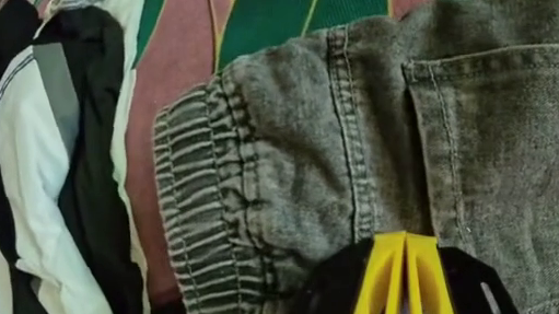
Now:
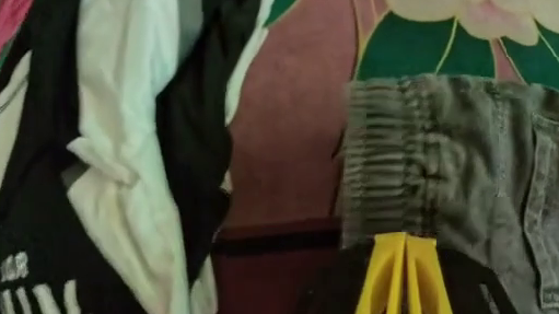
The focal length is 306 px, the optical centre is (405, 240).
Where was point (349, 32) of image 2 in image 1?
[205, 31]
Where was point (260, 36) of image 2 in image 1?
[131, 81]
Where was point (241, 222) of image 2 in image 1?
[162, 285]
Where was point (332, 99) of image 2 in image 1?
hidden
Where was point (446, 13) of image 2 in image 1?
out of view
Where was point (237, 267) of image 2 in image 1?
out of view
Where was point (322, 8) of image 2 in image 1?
[178, 18]
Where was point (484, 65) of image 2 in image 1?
out of view
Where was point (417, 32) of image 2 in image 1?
out of view
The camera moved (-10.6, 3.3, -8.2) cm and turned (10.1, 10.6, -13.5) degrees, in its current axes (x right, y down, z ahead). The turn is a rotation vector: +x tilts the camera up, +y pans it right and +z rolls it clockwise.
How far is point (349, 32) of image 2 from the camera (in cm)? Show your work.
In image 1: (205, 31)
Lens distortion: too large to triangulate
Depth: about 27.6 cm
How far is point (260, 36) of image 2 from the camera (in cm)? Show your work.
In image 1: (131, 81)
Lens distortion: too large to triangulate
Depth: about 25.9 cm
